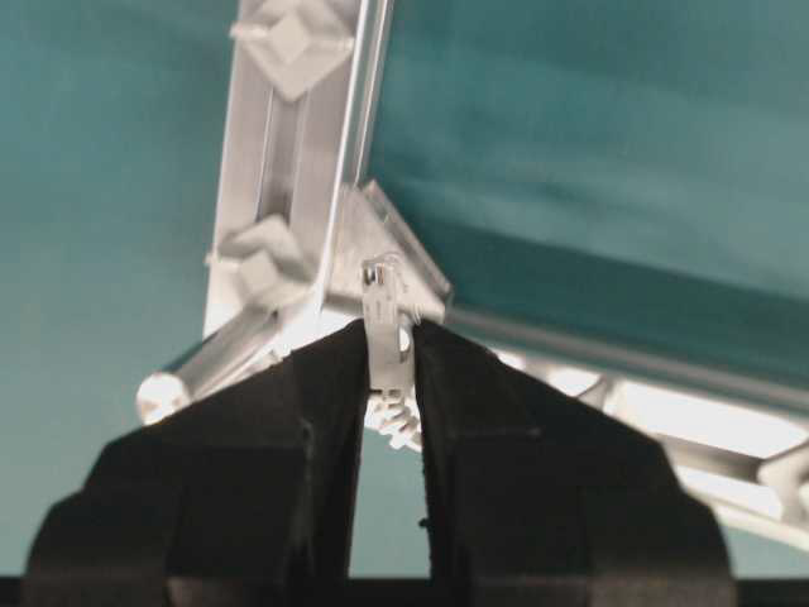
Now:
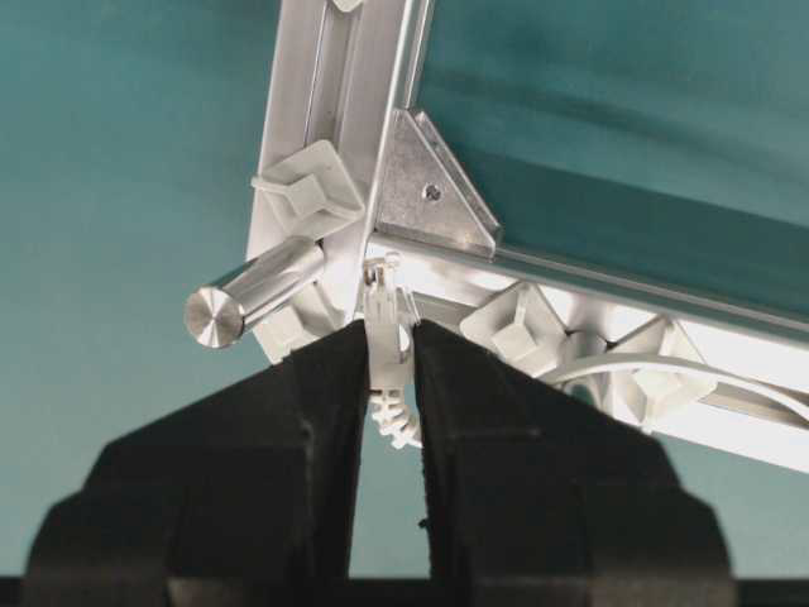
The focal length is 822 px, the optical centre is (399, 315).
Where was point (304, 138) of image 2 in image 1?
[255, 215]
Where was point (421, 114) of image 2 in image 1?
[370, 187]
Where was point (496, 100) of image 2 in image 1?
[442, 172]
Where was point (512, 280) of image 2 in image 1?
hidden
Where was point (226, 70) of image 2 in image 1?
[186, 146]
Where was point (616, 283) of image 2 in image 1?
[561, 345]
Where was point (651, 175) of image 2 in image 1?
[592, 239]
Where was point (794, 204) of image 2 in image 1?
[727, 265]
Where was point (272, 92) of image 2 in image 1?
[225, 173]
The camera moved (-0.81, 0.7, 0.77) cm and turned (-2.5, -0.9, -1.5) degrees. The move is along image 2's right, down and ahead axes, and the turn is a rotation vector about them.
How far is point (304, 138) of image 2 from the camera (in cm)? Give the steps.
In image 1: (255, 215)
Lens distortion: small
Without the rotation = (255, 215) rotated by (2.5, 0.9, 1.5) degrees = (271, 175)
Shift in y = 175 − 138 = 37 px
Pixels from centre = 175 − 315 = -140 px
Depth = (focal length × move down − pixels from centre × move ahead) / shift = (822 × 0.7 − (-140) × 0.77) / 37 = (575.4 − (-107.8)) / 37 = 683.2 / 37 = 18.5 cm
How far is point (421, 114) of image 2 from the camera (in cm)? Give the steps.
In image 1: (370, 187)
Lens distortion: small
Without the rotation = (370, 187) rotated by (2.5, 0.9, 1.5) degrees = (387, 149)
Shift in y = 149 − 114 = 35 px
Pixels from centre = 149 − 315 = -166 px
Depth = (focal length × move down − pixels from centre × move ahead) / shift = (822 × 0.7 − (-166) × 0.77) / 35 = (575.4 − (-127.82)) / 35 = 703.22 / 35 = 20.1 cm
